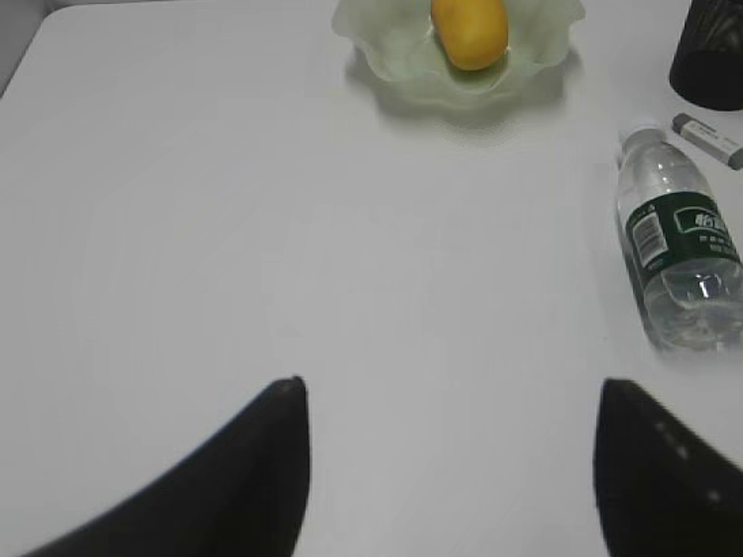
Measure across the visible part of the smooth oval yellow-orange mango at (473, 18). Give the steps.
Actual size ≈ 6.0 cm
Endpoints: (437, 33), (503, 7)
Size in the image = √((503 - 437)² + (33 - 7)²) = 71 px
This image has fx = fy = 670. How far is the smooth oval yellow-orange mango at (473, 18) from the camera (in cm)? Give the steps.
Depth = focal length × actual size / size in the image = 670 × 6.0 / 71 = 56.6 cm
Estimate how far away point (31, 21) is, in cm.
62.5
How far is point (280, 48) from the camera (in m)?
0.616
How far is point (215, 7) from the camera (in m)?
0.662
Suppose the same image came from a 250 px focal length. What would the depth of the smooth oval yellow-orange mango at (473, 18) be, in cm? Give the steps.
Depth = focal length × actual size / size in the image = 250 × 6.0 / 71 = 21.1 cm
